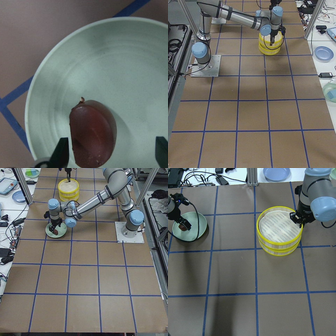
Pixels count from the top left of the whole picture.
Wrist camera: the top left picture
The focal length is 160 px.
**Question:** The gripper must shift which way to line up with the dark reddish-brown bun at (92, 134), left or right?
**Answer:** left

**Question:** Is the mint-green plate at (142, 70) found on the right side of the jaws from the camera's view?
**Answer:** yes

